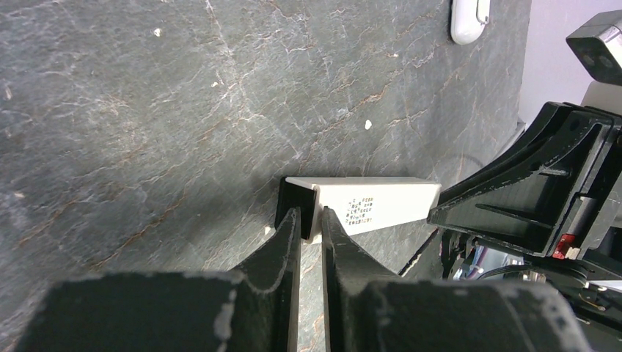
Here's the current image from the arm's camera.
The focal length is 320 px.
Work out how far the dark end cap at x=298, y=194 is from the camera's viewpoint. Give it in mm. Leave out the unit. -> 149
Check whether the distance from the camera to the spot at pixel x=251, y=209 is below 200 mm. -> yes
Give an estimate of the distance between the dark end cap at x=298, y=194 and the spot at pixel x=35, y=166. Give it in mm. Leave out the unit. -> 94
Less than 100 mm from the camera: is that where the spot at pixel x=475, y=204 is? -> no
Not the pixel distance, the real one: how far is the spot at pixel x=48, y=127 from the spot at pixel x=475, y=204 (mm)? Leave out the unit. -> 245
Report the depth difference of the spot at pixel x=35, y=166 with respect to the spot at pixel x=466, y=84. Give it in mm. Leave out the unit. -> -248
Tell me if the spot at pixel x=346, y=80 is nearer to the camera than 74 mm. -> no
